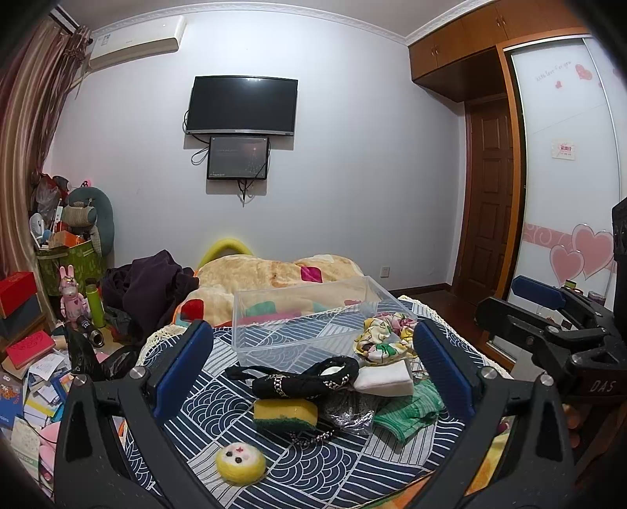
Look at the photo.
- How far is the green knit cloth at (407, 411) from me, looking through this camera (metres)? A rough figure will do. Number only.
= 0.21
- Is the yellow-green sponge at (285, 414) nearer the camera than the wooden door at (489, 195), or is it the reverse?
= yellow-green sponge
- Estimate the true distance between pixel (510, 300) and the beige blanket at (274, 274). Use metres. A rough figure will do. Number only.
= 1.33
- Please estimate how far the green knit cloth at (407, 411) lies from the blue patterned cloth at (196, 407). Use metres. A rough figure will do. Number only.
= 0.26
